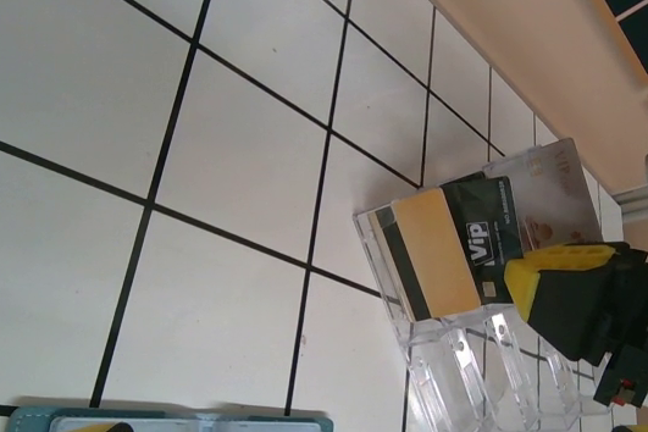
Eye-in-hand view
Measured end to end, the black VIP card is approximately 9 centimeters.
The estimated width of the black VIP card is 4 centimeters.
